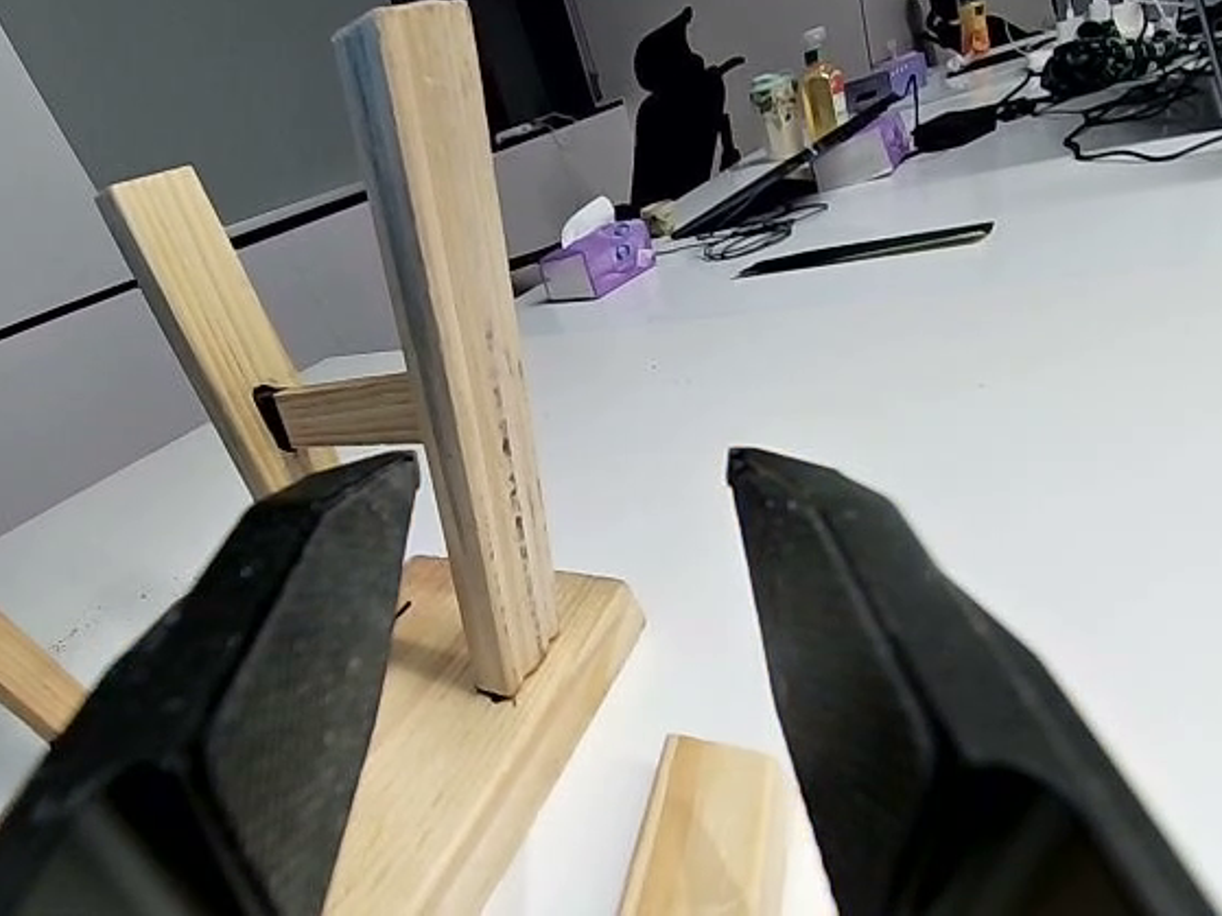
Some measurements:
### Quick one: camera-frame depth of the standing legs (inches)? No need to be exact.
7 inches

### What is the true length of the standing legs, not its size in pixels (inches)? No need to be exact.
8 inches

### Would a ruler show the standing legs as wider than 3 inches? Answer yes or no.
no

